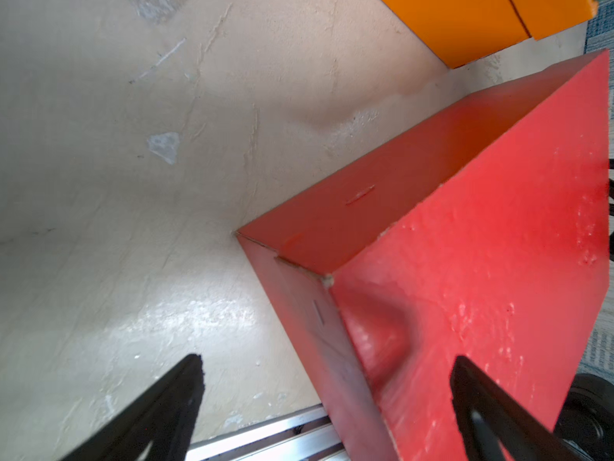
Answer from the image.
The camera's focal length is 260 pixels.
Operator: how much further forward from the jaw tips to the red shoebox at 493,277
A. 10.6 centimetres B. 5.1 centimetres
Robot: B.
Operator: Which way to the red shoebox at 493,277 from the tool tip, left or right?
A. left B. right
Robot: B.
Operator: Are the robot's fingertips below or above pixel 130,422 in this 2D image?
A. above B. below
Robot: A.
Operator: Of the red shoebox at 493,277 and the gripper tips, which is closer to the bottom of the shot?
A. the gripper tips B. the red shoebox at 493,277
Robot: A.
